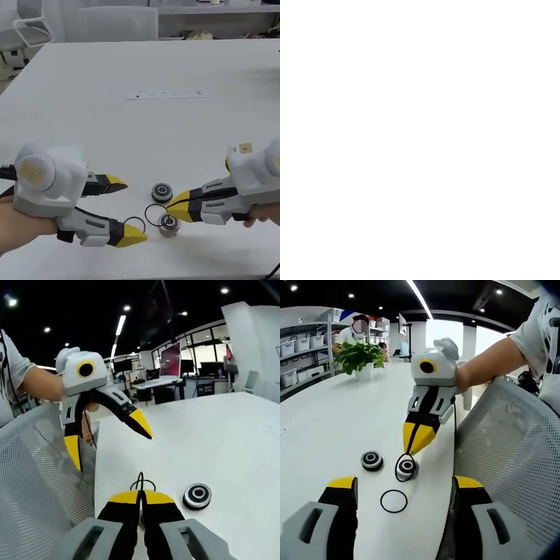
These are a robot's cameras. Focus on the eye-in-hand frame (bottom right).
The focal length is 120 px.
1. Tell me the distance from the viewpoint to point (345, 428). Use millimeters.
around 316 millimetres
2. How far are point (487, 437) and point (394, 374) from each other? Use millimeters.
around 864 millimetres
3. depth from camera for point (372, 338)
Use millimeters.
around 2867 millimetres
